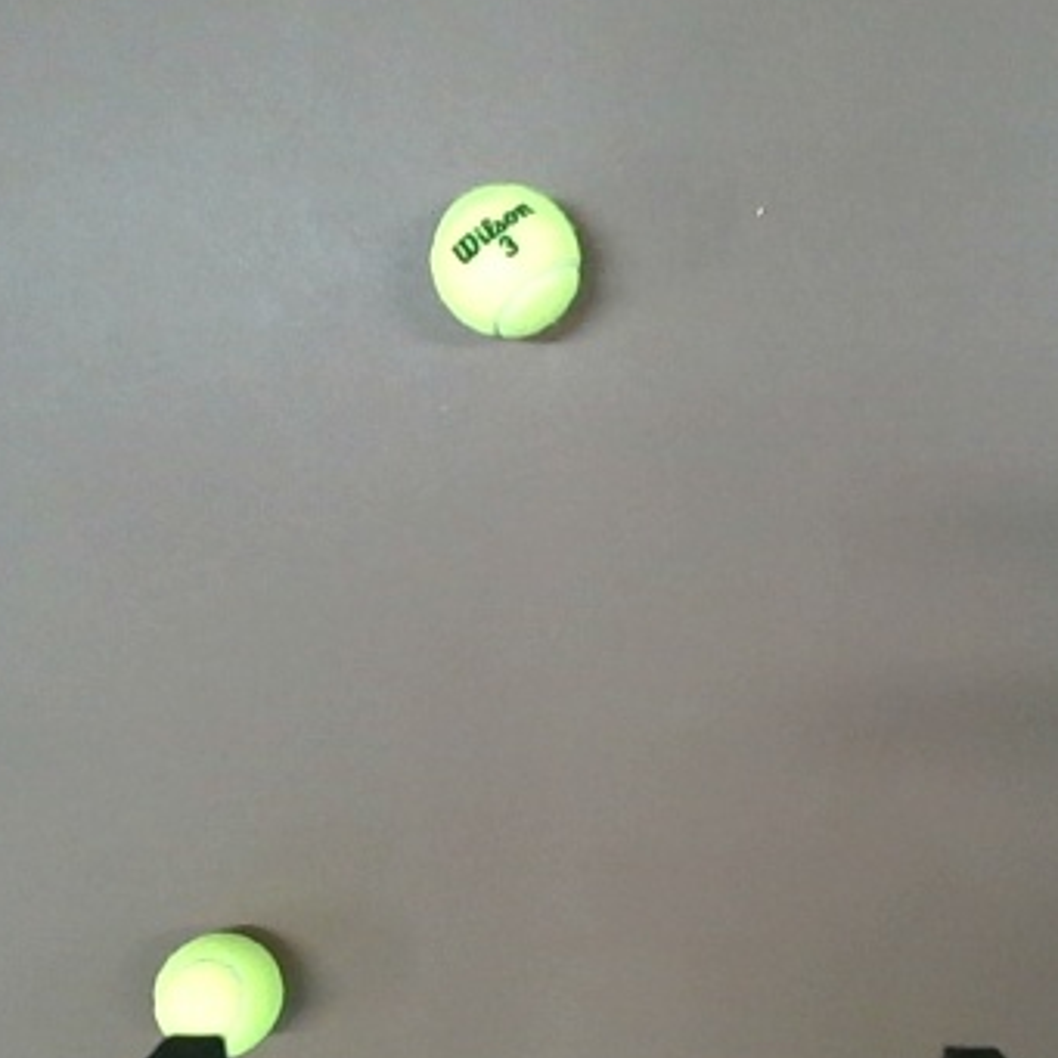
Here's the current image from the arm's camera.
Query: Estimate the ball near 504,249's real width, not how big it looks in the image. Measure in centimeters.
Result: My estimate is 6.6 cm.
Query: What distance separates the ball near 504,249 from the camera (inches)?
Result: Estimated at 21.0 in.
